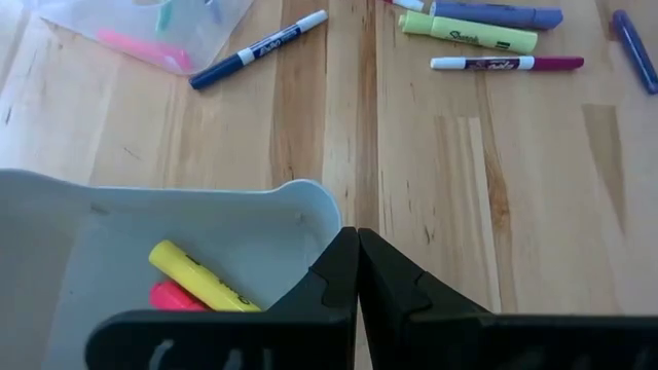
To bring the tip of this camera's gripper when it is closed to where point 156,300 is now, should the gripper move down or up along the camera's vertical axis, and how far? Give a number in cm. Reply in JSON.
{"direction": "down", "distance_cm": 5.3}

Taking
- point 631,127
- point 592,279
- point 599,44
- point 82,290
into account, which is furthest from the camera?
point 599,44

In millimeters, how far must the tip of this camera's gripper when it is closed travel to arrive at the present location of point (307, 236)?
134

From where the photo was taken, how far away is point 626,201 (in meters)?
0.27

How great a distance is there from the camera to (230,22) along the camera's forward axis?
0.30 m

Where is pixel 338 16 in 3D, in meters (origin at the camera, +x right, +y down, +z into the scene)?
(0.007, -0.159, 0.309)

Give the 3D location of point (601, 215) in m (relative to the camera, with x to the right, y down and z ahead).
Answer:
(0.214, 0.022, 0.261)

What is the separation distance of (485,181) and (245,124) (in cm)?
19.9

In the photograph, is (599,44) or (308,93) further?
(599,44)

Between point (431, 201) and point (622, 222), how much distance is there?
0.502 feet

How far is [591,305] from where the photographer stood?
0.786ft

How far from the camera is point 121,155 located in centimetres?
25.9

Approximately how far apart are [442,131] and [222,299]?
0.693 ft

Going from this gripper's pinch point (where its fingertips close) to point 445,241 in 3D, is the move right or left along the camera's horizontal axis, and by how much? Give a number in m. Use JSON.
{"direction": "right", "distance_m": 0.075}

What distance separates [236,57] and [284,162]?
101 millimetres

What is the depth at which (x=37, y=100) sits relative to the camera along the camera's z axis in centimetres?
27.0

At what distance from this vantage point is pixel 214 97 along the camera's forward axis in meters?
0.28

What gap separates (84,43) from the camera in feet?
0.95

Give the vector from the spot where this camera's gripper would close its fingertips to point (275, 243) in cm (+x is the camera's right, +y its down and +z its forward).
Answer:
(-5.0, 2.0, 12.9)

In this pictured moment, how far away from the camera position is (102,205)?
0.715 feet

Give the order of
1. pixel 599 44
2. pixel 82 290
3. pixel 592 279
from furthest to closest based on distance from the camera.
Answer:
pixel 599 44, pixel 592 279, pixel 82 290

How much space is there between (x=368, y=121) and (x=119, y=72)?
0.22m

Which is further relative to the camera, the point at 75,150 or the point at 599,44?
the point at 599,44

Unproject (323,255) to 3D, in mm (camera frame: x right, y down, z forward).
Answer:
(-2, 17, 83)

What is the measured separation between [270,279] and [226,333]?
206 millimetres

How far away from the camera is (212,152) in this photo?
263 mm
